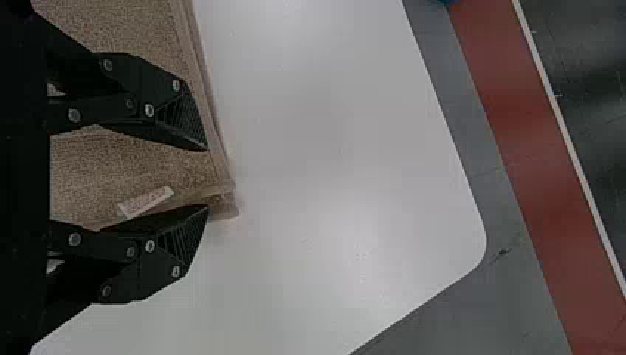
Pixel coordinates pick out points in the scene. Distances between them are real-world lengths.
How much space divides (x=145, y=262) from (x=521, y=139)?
2.315 meters

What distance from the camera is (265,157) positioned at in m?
0.255

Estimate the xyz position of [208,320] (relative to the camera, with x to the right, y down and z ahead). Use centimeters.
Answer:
(-7.2, 9.5, 21.1)

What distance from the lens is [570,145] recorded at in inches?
90.60

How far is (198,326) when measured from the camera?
20.8 centimetres

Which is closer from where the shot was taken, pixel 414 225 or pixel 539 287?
pixel 414 225

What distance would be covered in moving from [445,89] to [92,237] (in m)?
1.853

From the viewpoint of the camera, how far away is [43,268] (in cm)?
10.0

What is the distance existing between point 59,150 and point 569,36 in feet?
11.973

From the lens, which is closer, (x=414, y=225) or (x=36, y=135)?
(x=36, y=135)

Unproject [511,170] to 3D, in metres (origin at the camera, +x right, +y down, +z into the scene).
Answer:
(1.132, -0.031, 1.860)

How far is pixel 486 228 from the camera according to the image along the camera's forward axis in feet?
5.341

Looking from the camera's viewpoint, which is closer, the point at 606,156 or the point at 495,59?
the point at 495,59

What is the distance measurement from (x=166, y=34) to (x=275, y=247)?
177 mm

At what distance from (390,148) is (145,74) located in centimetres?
23.8

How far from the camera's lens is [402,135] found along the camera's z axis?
0.334 meters

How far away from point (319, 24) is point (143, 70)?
220 mm

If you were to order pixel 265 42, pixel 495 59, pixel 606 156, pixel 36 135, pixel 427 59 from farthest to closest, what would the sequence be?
pixel 606 156
pixel 495 59
pixel 427 59
pixel 265 42
pixel 36 135

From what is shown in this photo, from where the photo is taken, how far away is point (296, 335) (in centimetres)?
23.7

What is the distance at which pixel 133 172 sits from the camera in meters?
0.205

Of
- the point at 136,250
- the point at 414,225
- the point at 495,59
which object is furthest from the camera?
the point at 495,59

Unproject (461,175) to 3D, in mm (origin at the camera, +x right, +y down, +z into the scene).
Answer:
(164, -1, 365)

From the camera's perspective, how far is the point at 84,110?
0.363 feet
